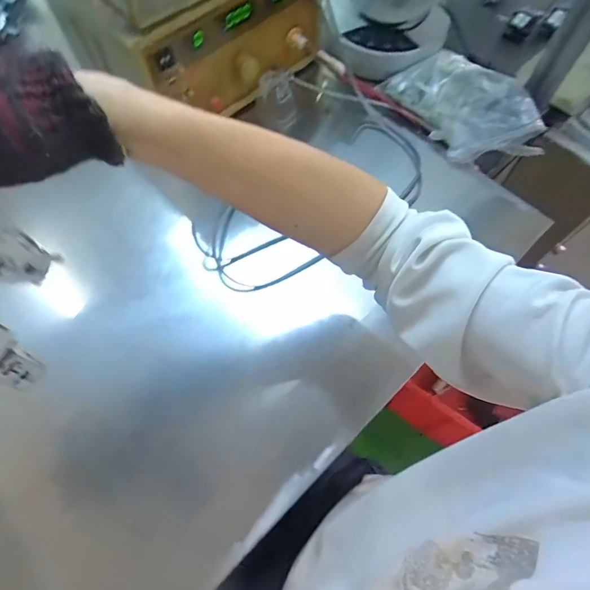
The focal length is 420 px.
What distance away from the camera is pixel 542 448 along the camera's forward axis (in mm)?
240

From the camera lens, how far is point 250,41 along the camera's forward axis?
1.918 feet

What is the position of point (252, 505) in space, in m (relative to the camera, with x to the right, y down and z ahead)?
(-0.086, 0.432, 0.855)

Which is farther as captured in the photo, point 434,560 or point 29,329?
point 29,329

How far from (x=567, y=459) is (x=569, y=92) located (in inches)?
29.21

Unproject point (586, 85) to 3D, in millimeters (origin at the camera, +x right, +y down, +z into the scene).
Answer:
(520, -373, 743)

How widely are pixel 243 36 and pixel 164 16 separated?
134 mm

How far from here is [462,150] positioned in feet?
1.995

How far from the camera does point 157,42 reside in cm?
48.5

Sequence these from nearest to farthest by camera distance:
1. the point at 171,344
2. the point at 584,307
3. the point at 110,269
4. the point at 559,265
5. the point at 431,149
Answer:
the point at 584,307
the point at 431,149
the point at 110,269
the point at 171,344
the point at 559,265

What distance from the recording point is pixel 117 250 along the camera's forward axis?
26.55 inches

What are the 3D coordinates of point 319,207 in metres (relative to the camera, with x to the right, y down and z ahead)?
(0.018, -0.062, 0.299)

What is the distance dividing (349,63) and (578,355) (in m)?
0.638

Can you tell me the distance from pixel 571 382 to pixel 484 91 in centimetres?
56.0

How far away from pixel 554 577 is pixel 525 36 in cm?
86.9

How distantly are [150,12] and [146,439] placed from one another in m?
0.690

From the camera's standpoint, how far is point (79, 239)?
25.78 inches

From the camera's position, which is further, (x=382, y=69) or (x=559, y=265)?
(x=559, y=265)

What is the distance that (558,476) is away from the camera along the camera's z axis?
8.89 inches

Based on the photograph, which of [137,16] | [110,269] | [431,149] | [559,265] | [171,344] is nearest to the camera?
[137,16]

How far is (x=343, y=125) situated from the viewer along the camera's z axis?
25.98 inches

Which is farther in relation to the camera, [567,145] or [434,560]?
[567,145]

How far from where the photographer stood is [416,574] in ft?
0.853
